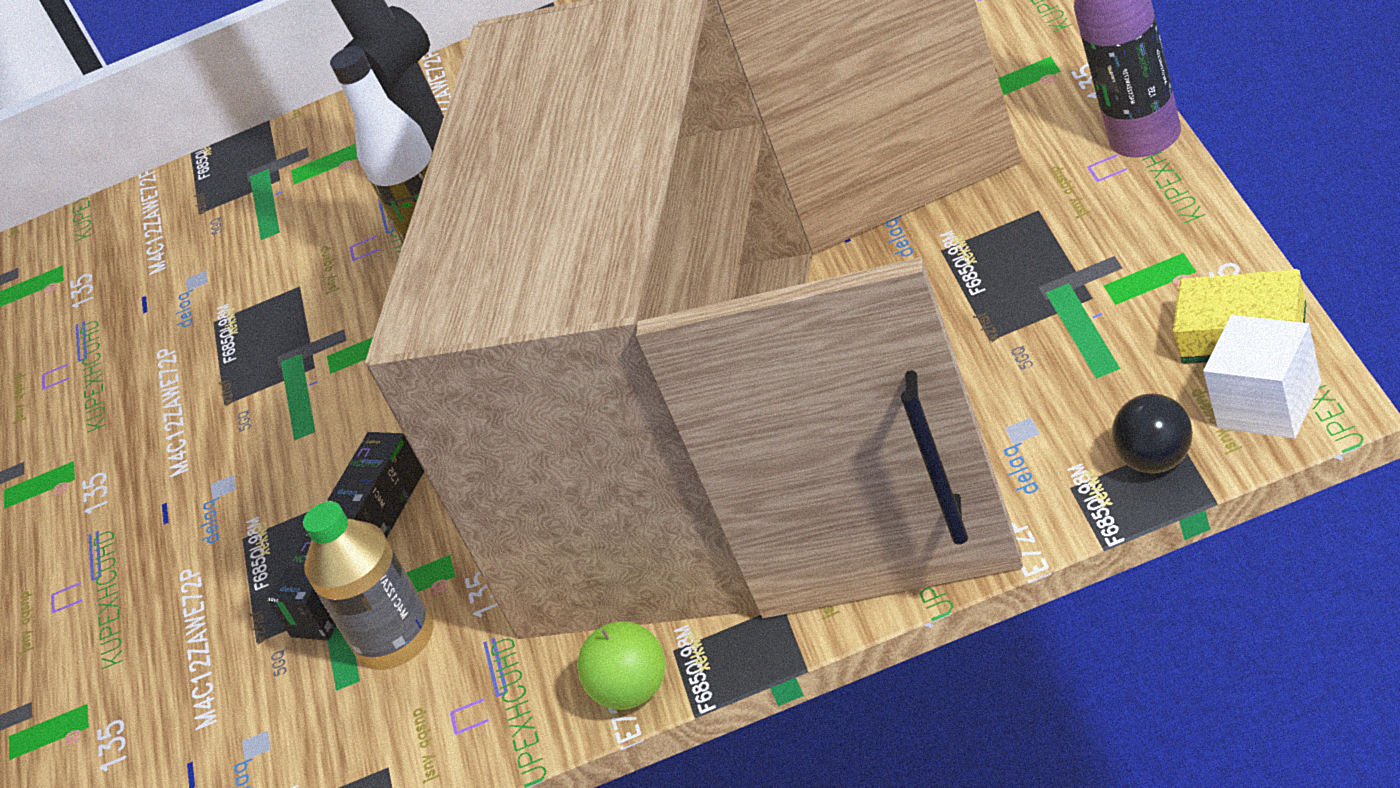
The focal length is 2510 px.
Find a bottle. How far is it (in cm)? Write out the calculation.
Pixel: (365, 589)
Opposite edges: (324, 605), (399, 561)
Size in the image = √((399 - 324)² + (605 - 561)²) = 87 px
Physical size ≈ 6.4 cm
Depth = focal length × physical size / size in the image = 2510 × 6.4 / 87 = 184.6 cm
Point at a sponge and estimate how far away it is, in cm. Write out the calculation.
Pixel: (1227, 299)
Opposite edges: (1174, 322), (1305, 311)
Size in the image = √((1305 - 1174)² + (322 - 311)²) = 131 px
Physical size ≈ 9.4 cm
Depth = focal length × physical size / size in the image = 2510 × 9.4 / 131 = 180.1 cm
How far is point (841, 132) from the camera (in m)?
2.02
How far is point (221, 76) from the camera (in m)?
2.48
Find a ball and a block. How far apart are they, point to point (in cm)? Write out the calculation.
Ball: at (1152, 433), depth ≈ 175.1 cm
Block: at (1262, 376), depth ≈ 174.4 cm
Offset across the image ≈ 8.5 cm
Depth offset = 175.1 - 174.4 = 0.7 cm
Distance = √(offset across the image² + depth offset²) = √(8.5² + 0.7²) = 8.5 cm
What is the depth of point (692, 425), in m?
1.68
